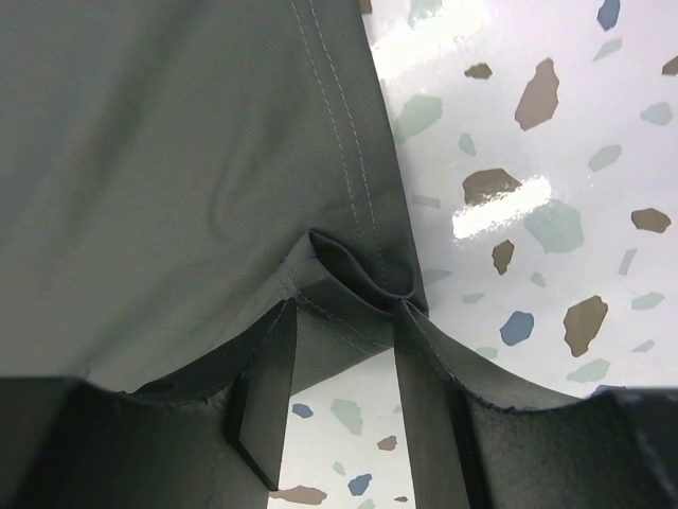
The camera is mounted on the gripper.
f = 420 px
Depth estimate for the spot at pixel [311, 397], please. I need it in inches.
It's 7.5 inches away.
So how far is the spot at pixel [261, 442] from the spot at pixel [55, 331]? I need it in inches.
Around 6.2 inches, point to point.
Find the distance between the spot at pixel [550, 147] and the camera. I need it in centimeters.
Close to 14.5 centimeters.
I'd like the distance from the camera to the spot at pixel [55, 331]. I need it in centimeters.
The spot at pixel [55, 331] sits about 19.2 centimeters away.
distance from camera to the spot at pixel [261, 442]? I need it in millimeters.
Depth: 89 millimeters.
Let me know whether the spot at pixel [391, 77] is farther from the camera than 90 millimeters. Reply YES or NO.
YES
